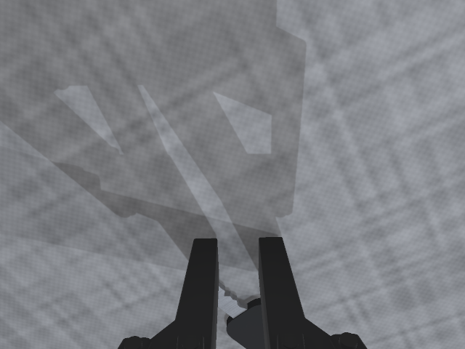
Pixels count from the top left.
horizontal and vertical gripper correction for the key seen at [243, 319]	right by 0.2 centimeters and down by 3.2 centimeters
distance camera to the key seen at [243, 319]	16.3 centimeters
